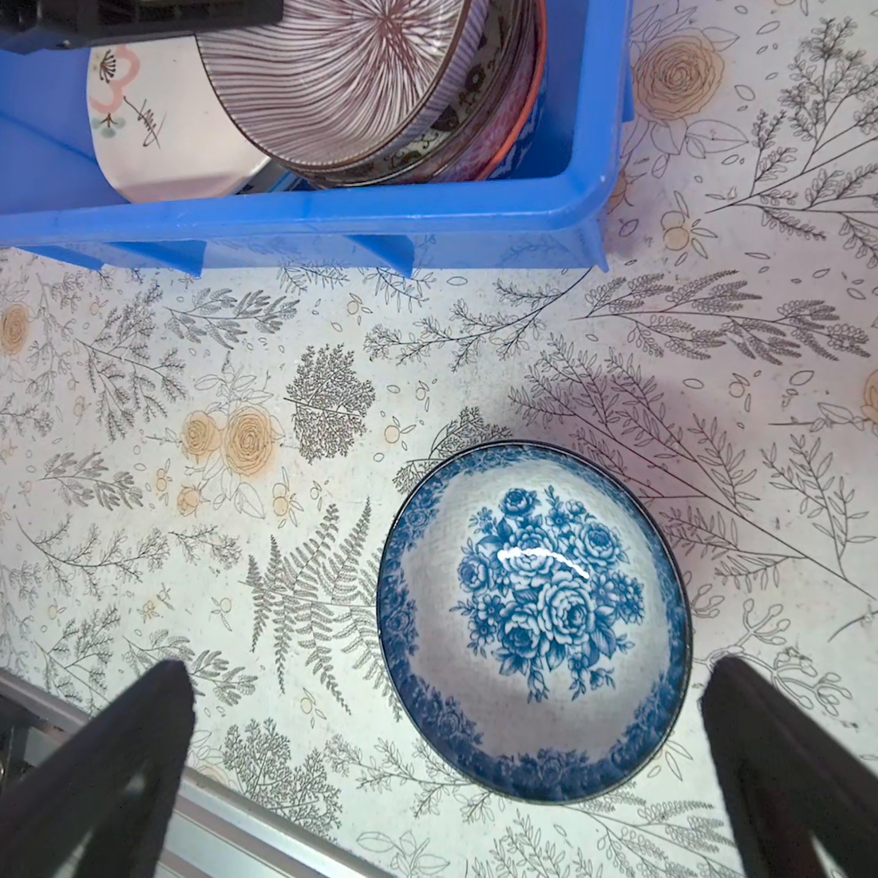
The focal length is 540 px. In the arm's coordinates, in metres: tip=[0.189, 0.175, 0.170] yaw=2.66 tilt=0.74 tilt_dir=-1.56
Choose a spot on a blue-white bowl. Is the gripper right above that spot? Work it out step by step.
Blue-white bowl: pixel (535, 626)
Going straight down, the gripper lands at: (582, 571)
Gap right in the image ≈ -0.021 m
Gap up in the image ≈ -0.024 m
Image right, in the arm's axes = (cos(yaw), sin(yaw)) = (cos(2.66), sin(2.66)) = (-0.886, 0.463)
Image up, in the arm's axes = (-sin(yaw), cos(yaw)) = (-0.463, -0.886)
Move = gap right × image right + gap up × image up = -0.021 × (-0.886, 0.463) + (-0.024) × (-0.463, -0.886) = (0.030, 0.012) m
Goal = tip + move = (0.189, 0.175) + (0.030, 0.012) = (0.219, 0.187) m
Distance to move = √(0.030² + 0.012²) = 0.032 m
Lined up (within 0.02 m)? 0.032 ≥ 0.02, so no
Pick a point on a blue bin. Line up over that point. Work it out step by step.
Blue bin: pixel (29, 194)
Going straight down, the gripper lands at: (582, 571)
Gap right in the image ≈ -0.314 m
Gap up in the image ≈ 0.199 m
Image right, in the arm's axes = (cos(yaw), sin(yaw)) = (cos(2.66), sin(2.66)) = (-0.886, 0.463)
Image up, in the arm's axes = (-sin(yaw), cos(yaw)) = (-0.463, -0.886)
Move = gap right × image right + gap up × image up = -0.314 × (-0.886, 0.463) + 0.199 × (-0.463, -0.886) = (0.186, -0.322) m
Goal = tip + move = (0.189, 0.175) + (0.186, -0.322) = (0.375, -0.147) m
Distance to move = √(0.186² + (-0.322)²) = 0.372 m
Lined up before the move (within 0.02 m)? 0.372 ≥ 0.02, so no
